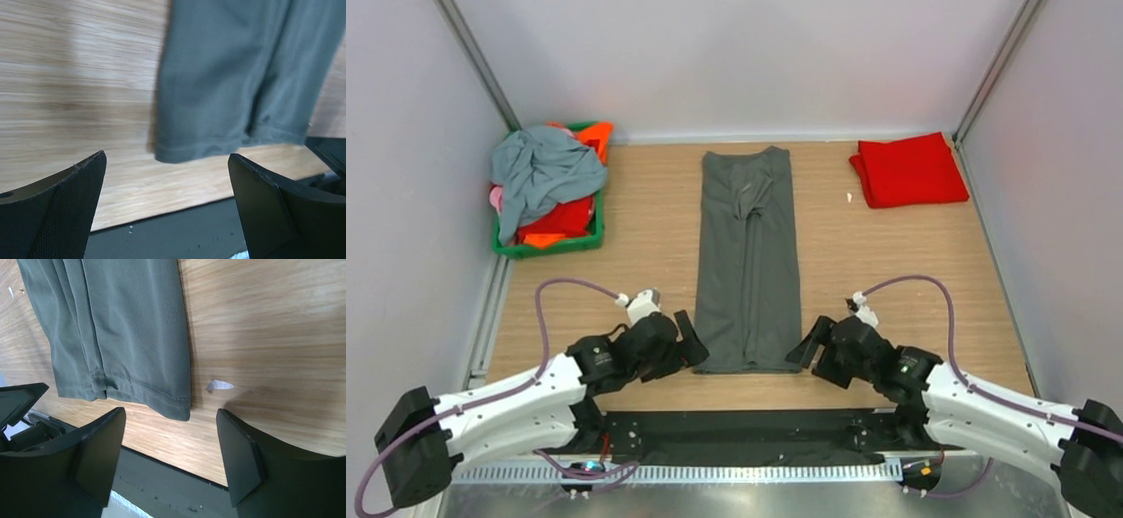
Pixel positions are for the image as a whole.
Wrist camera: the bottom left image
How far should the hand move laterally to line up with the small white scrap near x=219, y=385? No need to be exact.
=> The horizontal offset in the image from the tool tip to the small white scrap near x=219, y=385 is 33 millimetres to the right.
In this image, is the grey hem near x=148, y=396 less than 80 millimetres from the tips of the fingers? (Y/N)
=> Y.
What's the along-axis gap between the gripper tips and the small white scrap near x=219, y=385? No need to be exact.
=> To be level with the small white scrap near x=219, y=385, the gripper must still advance 11 millimetres.
